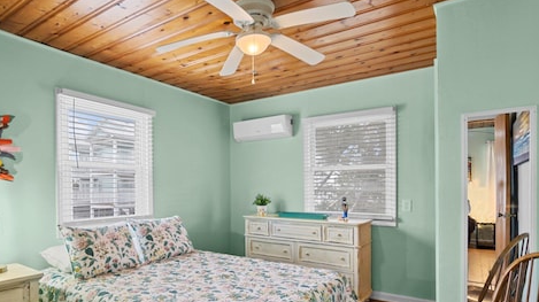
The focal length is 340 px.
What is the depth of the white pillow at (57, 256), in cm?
271.8
